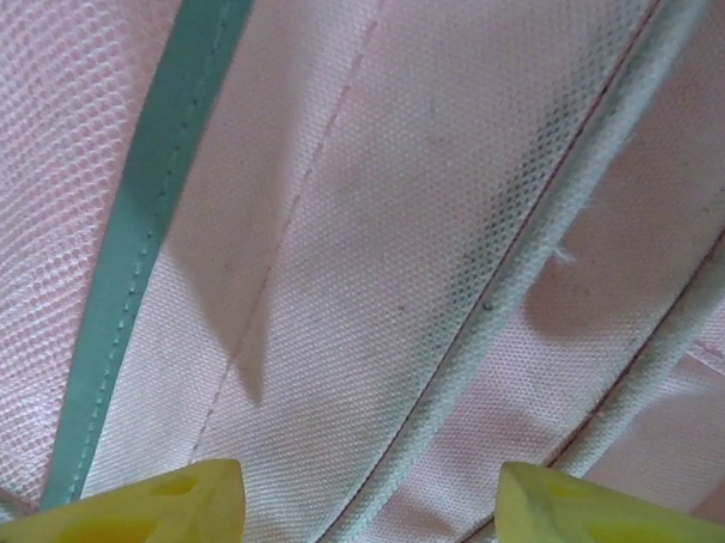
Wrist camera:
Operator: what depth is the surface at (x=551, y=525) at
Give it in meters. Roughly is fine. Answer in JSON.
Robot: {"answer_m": 0.07}
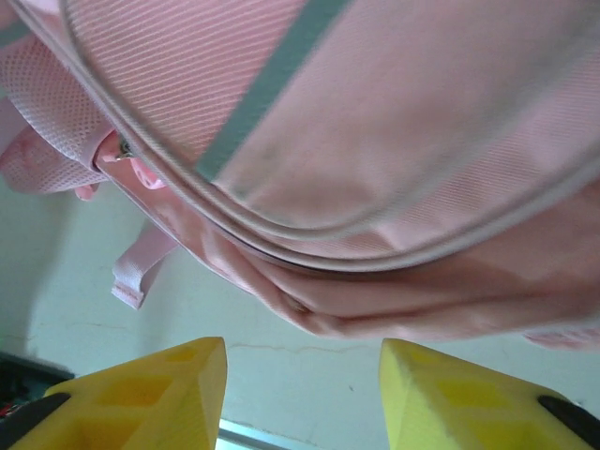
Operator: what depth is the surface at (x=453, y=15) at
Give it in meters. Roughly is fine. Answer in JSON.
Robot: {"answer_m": 0.10}
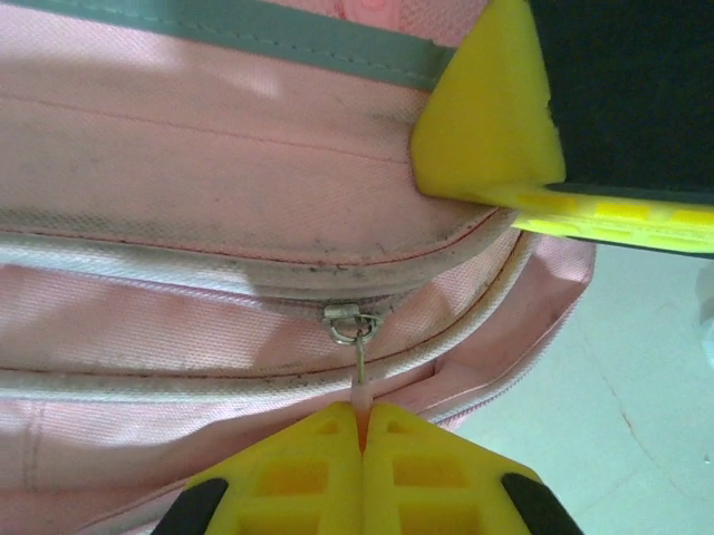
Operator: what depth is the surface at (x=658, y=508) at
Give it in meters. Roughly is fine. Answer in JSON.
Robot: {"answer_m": 0.24}
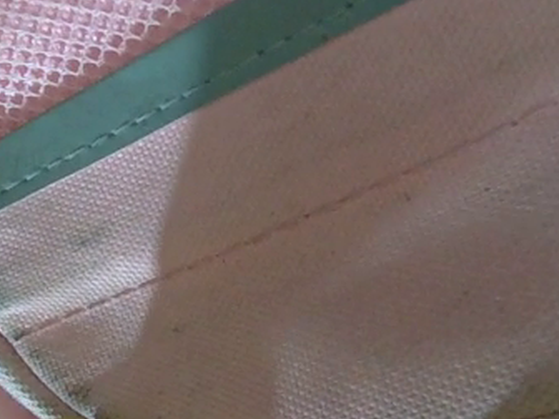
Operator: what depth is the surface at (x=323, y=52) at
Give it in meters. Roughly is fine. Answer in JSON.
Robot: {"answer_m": 0.08}
